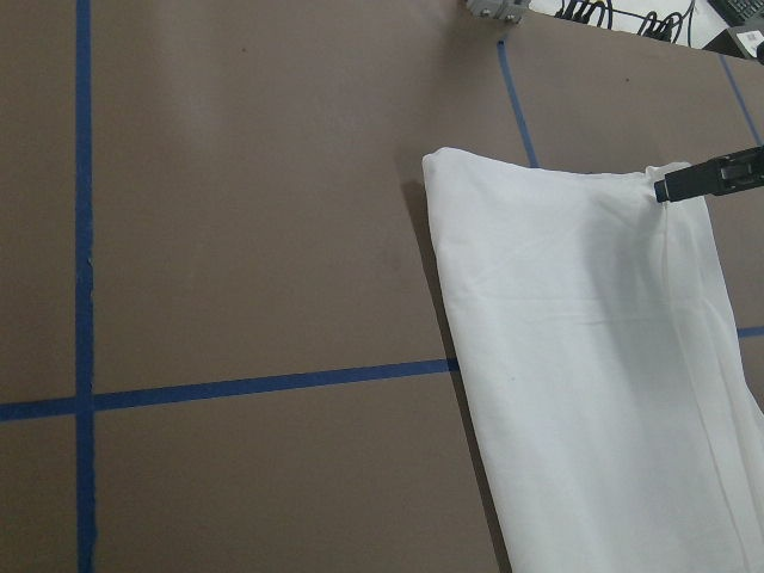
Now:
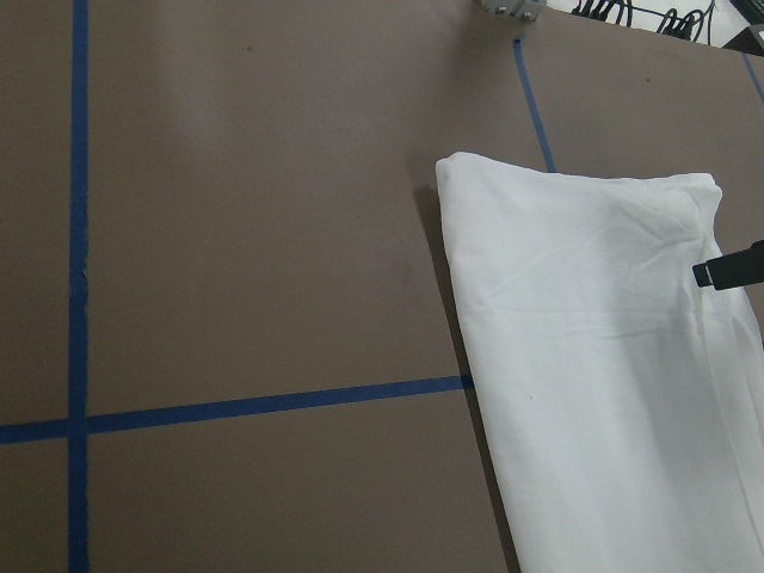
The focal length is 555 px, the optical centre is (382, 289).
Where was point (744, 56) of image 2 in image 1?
[721, 57]
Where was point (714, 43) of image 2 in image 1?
[694, 44]
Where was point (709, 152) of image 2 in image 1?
[686, 148]
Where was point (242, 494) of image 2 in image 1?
[240, 468]
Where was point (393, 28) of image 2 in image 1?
[381, 30]
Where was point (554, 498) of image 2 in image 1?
[536, 473]
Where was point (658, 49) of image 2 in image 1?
[637, 50]
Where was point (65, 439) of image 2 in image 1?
[73, 416]
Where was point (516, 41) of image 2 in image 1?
[499, 42]
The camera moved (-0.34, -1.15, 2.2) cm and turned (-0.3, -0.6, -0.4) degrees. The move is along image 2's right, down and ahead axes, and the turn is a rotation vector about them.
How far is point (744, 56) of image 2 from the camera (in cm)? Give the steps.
Match in image 1: (721, 57)
Lens distortion: small
Without the rotation = (721, 57) rotated by (0.3, 0.6, 0.4) degrees = (731, 54)
Disparity in x = 731 - 744 = -13 px
Pixels from centre = 731 - 382 = 349 px
Depth = (focal length * move right - pixels from centre * move ahead) / disparity = (555 * (-0.34) - 349 * 2.2) / (-13) = (-188.7 - 767.8) / (-13) = -956.5 / (-13) = 73.6 cm
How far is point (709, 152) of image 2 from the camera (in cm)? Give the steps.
Match in image 1: (686, 148)
Lens distortion: small
Without the rotation = (686, 148) rotated by (0.3, 0.6, 0.4) degrees = (695, 146)
Disparity in x = 695 - 709 = -14 px
Pixels from centre = 695 - 382 = 313 px
Depth = (focal length * move right - pixels from centre * move ahead) / disparity = (555 * (-0.34) - 313 * 2.2) / (-14) = (-188.7 - 688.6) / (-14) = -877.3 / (-14) = 62.7 cm
